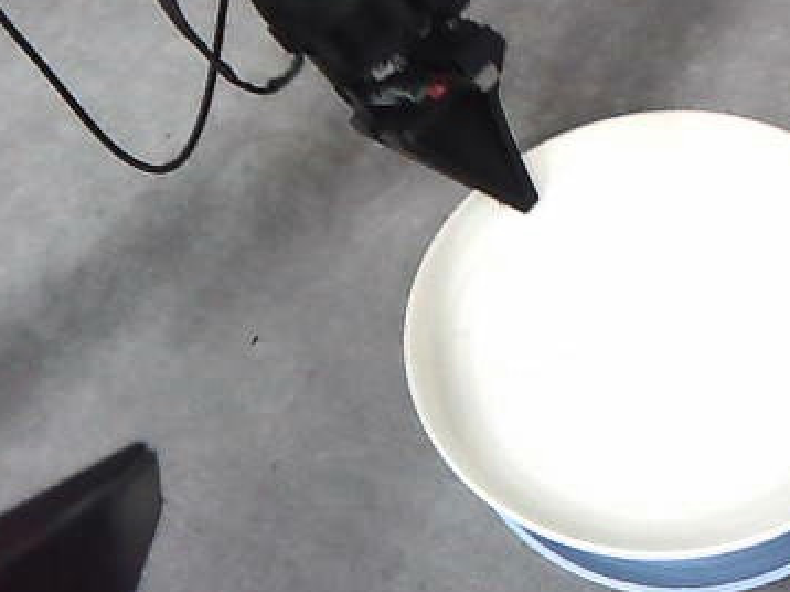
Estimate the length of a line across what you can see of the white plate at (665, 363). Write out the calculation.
Actual span ≈ 19.1 cm
Edge pixels: (665, 113), (665, 557)
Apparent span = 557 − 113 = 444 px
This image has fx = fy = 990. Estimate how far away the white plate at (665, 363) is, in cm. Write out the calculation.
Distance from the camera = focal length × actual span ÷ apparent span = 990 × 19.1 ÷ 444 = 42.6 cm
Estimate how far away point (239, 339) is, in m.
0.518
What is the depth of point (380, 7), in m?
0.376
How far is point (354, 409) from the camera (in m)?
0.476
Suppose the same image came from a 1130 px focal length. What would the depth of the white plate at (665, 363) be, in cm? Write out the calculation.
Distance from the camera = focal length × actual span ÷ apparent span = 1130 × 19.1 ÷ 444 = 48.6 cm
